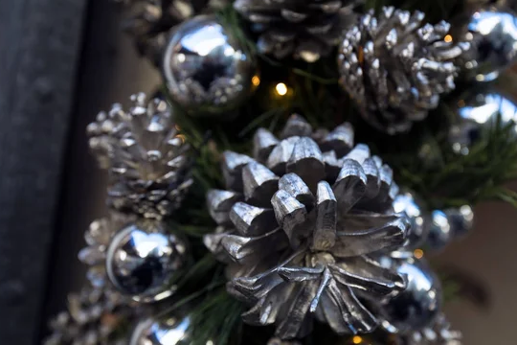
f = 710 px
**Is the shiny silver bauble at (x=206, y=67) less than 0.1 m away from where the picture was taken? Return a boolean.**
false

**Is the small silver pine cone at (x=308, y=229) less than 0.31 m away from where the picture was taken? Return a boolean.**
true

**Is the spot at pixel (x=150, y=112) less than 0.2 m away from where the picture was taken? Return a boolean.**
false

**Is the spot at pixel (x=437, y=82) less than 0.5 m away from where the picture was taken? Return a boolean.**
true

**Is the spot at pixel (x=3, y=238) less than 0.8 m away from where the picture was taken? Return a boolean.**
true

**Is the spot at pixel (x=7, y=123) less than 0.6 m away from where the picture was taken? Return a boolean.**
true

